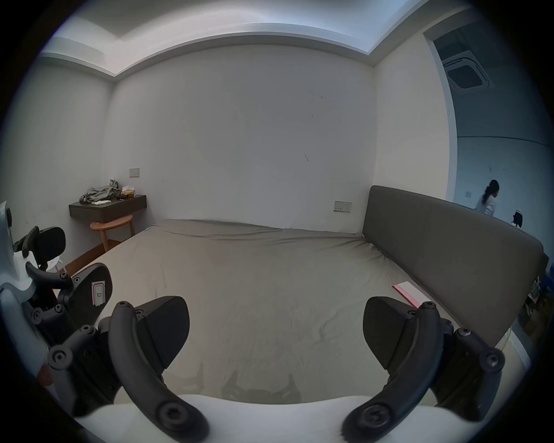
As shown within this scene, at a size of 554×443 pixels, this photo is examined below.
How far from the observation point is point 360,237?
142.5 cm

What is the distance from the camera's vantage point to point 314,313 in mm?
564

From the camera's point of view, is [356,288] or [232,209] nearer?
[356,288]

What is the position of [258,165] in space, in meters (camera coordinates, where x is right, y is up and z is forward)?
(-0.159, 0.477, 1.339)

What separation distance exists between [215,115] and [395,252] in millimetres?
1829

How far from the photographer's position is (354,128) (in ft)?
4.087

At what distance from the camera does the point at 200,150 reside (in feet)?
4.197

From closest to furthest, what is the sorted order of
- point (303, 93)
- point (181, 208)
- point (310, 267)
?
point (310, 267), point (303, 93), point (181, 208)

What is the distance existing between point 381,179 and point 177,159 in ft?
6.203

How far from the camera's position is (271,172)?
135.8 centimetres

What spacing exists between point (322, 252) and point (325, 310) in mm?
529

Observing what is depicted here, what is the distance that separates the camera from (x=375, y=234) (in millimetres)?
1244

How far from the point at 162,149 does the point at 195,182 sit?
1.682 ft

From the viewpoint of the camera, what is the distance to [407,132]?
851mm

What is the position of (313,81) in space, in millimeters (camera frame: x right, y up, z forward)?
(334, 1282, 1112)

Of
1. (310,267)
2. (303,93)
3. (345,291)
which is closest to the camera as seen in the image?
(345,291)

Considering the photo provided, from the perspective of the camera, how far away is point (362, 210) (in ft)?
4.814

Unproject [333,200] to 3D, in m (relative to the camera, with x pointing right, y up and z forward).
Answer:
(0.512, 0.200, 1.435)

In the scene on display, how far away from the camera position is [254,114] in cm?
120.5

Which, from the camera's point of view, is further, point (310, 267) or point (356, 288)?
point (310, 267)

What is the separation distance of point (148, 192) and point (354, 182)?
2.080 m

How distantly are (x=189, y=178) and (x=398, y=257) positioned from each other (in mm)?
1841

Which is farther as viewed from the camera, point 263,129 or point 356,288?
point 263,129
